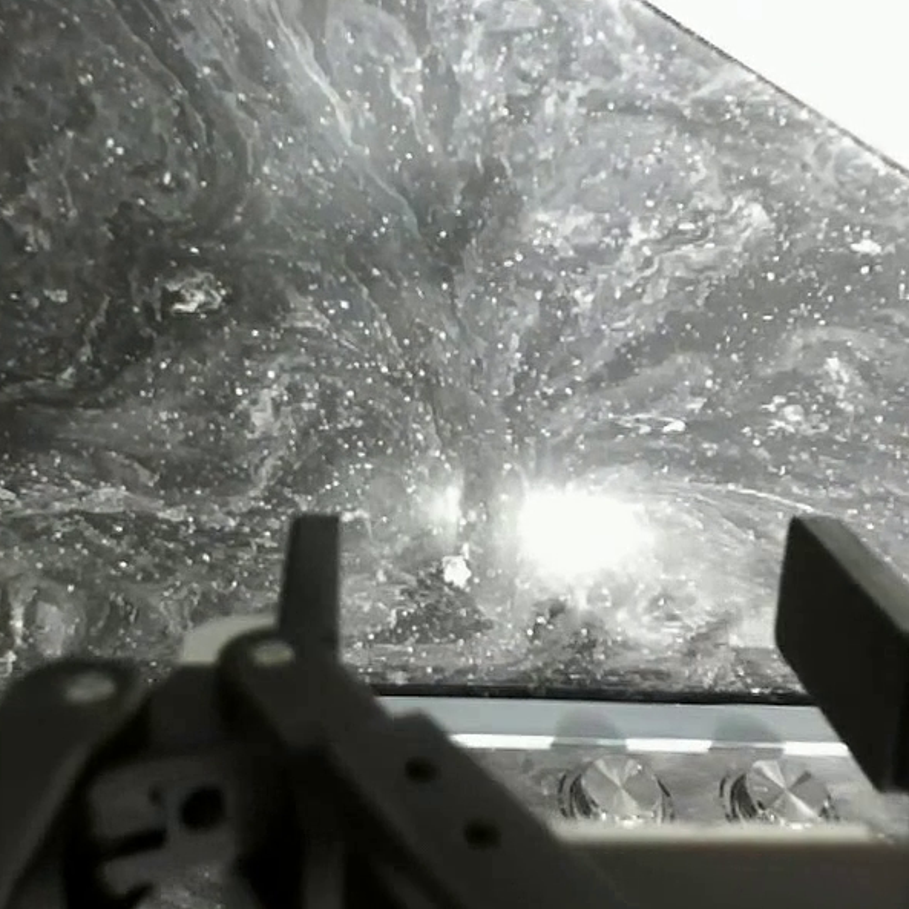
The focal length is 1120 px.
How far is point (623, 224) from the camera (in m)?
0.327
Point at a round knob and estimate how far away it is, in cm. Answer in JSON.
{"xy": [613, 791], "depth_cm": 39.3}
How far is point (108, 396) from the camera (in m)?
0.353
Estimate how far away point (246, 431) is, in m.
0.361
